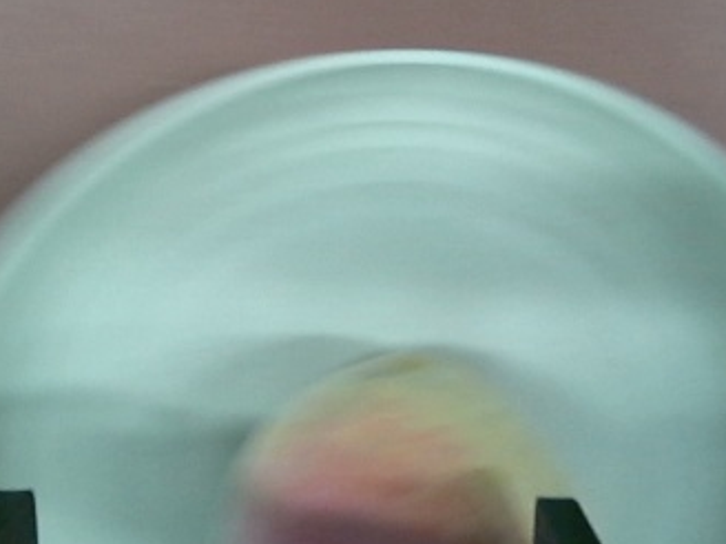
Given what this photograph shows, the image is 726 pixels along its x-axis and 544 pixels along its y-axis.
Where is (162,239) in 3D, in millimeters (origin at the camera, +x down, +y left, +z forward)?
(-8, 46, 198)

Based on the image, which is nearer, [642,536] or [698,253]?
[698,253]

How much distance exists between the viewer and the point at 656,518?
22.2 centimetres

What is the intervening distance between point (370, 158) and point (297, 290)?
36 mm

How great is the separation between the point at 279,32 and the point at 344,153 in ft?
0.107

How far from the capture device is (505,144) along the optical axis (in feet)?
0.646

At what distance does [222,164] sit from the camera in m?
0.193

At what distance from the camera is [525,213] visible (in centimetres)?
20.4

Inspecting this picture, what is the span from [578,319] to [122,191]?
0.368ft

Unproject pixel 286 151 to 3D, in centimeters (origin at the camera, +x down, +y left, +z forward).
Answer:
(-2.8, 1.7, 19.4)

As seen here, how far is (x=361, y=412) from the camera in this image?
18.9cm

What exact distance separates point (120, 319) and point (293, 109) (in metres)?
0.065

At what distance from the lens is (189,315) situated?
20.6cm

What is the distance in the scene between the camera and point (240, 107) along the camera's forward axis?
0.603ft

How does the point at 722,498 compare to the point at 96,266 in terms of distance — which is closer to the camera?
the point at 96,266

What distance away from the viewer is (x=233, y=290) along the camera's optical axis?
20.5 cm

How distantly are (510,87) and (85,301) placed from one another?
0.109 metres

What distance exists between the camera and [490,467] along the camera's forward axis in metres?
0.192

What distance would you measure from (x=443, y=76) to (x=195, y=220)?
0.214 feet

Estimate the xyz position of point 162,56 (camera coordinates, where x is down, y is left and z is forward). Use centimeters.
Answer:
(-5.1, 4.7, 19.7)
